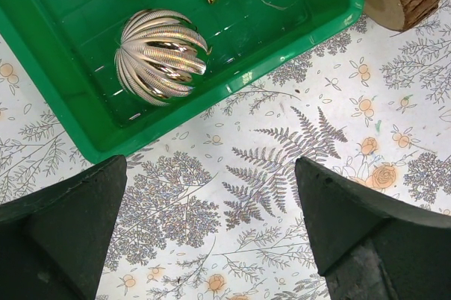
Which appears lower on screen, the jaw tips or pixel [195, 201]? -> pixel [195, 201]
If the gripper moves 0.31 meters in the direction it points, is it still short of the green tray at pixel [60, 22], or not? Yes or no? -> no
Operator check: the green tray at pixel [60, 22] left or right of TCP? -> left
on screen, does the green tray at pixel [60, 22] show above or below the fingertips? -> above
